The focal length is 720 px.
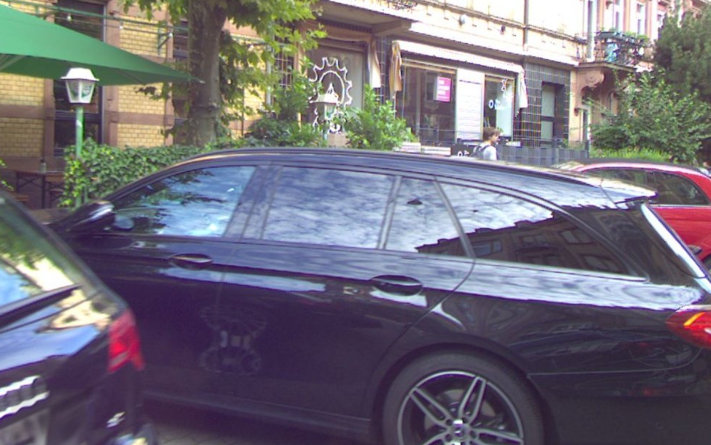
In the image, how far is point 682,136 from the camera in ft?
81.6

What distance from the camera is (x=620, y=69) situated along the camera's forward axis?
84.4 feet

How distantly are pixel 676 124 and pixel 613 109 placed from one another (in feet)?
5.70

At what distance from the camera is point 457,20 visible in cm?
1957

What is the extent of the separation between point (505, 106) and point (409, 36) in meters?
5.41

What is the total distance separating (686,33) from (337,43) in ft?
45.3

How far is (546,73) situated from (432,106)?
4.62 metres

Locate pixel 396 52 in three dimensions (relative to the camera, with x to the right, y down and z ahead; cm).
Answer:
(94, -392, 1747)

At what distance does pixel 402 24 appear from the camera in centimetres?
1649

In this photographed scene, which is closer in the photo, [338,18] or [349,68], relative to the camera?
[338,18]

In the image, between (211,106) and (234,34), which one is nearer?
(211,106)

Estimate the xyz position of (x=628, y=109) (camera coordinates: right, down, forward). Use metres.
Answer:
(8.38, -3.43, 23.72)

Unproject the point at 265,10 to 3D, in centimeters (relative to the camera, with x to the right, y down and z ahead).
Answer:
(-127, -285, 992)

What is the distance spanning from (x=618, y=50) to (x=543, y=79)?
469 cm

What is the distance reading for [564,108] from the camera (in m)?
24.2

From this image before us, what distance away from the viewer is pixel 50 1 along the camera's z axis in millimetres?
11122

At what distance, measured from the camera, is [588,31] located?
24881 mm

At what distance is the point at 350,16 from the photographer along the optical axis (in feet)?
53.3

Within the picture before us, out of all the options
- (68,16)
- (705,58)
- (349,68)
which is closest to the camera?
(68,16)

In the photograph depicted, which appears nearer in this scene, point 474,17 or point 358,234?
point 358,234

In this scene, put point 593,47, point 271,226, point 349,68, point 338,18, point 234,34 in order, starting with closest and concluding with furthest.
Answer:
point 271,226 → point 234,34 → point 338,18 → point 349,68 → point 593,47

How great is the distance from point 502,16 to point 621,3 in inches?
339

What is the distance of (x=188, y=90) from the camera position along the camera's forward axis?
1031 cm
